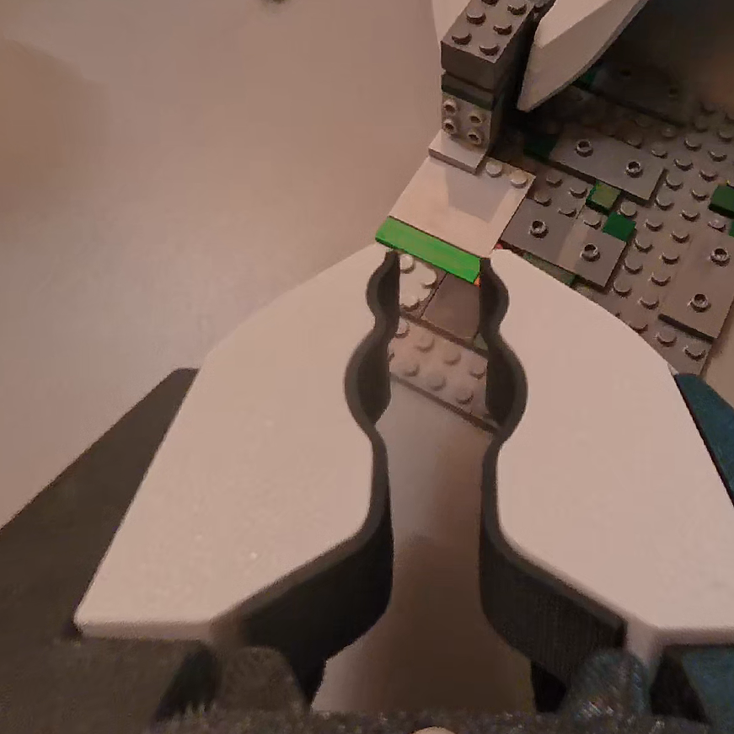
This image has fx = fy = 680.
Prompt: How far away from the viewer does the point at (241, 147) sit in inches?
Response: 8.5

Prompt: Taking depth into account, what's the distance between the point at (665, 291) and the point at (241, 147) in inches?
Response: 5.4

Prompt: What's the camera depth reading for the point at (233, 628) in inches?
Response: 2.6

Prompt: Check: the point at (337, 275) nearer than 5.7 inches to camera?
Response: yes

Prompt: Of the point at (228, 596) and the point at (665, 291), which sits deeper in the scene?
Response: point at (665, 291)

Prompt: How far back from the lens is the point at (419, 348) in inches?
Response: 7.3

